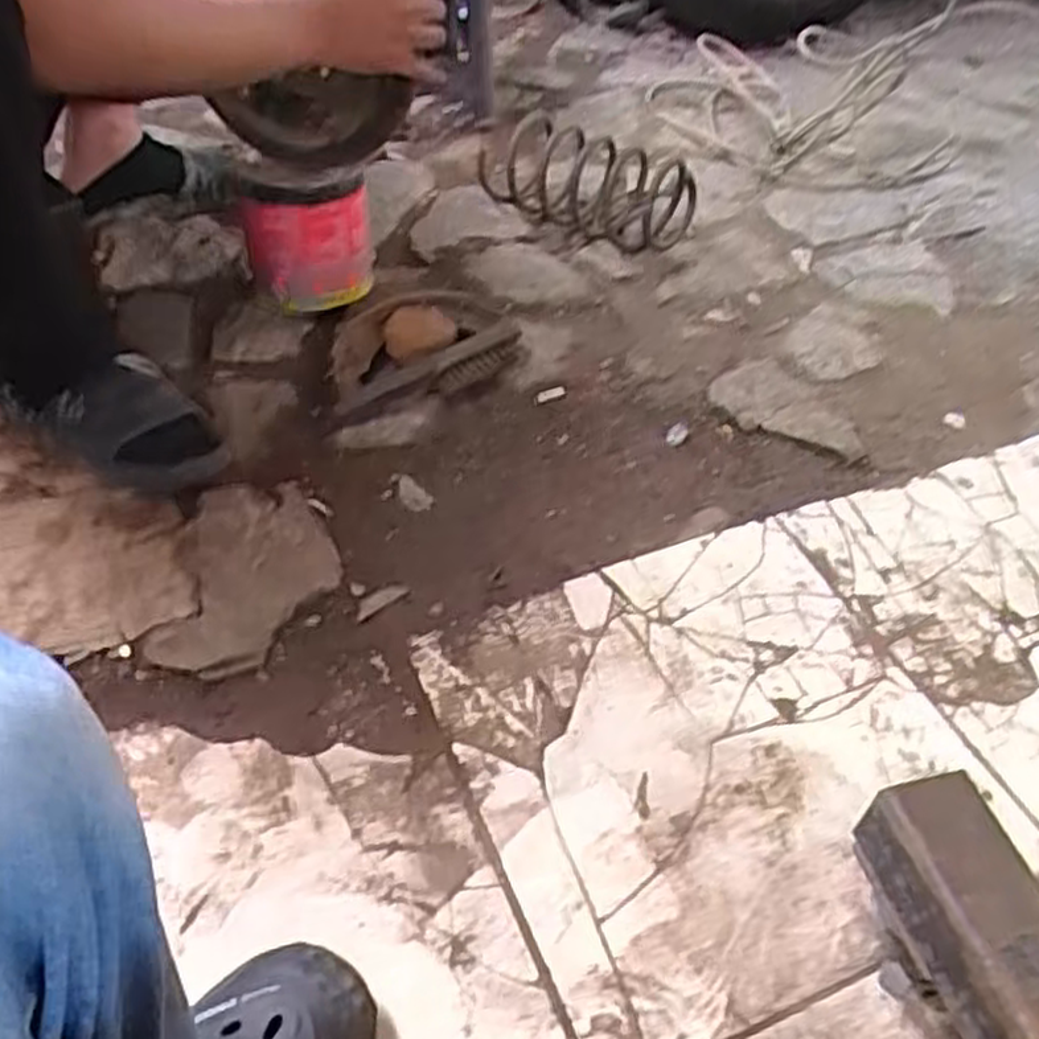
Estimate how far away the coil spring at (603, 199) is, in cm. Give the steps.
Opposite edges: (479, 148), (693, 220)
True size ≈ 32.3 cm
Size in the image = √((693 - 479)² + (220 - 148)²) = 226 px
Focal length ≈ 950 px
Depth = focal length × true size / size in the image = 950 × 32.3 / 226 = 135.8 cm
